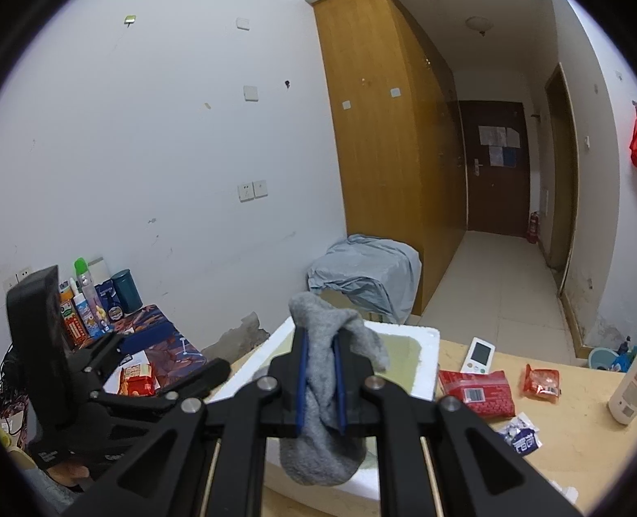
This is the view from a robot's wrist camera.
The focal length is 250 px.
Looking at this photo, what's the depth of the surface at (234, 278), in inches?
around 45.6 inches
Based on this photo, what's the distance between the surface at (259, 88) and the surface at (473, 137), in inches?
around 127.8 inches
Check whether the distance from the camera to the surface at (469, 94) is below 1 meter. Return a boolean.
false
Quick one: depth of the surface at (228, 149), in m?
around 1.036 meters
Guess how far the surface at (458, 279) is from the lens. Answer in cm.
around 208.7 centimeters
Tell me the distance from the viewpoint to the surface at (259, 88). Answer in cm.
around 108.9 centimeters
